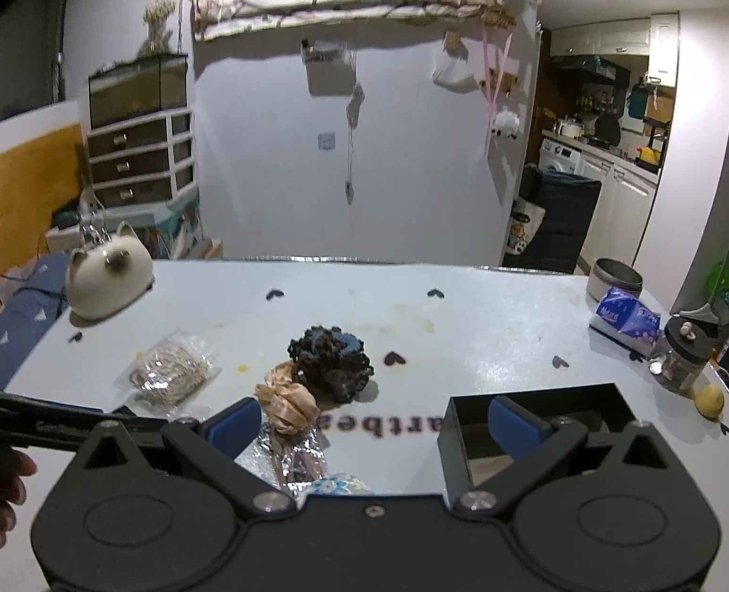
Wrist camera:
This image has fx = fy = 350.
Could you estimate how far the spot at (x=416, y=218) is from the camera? About 122.9cm
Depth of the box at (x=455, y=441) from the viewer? About 27.6cm
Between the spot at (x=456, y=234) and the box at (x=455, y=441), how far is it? About 107.6cm
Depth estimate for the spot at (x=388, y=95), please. About 99.9cm
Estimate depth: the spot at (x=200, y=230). About 123.2cm
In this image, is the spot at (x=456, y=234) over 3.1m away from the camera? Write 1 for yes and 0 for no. 0
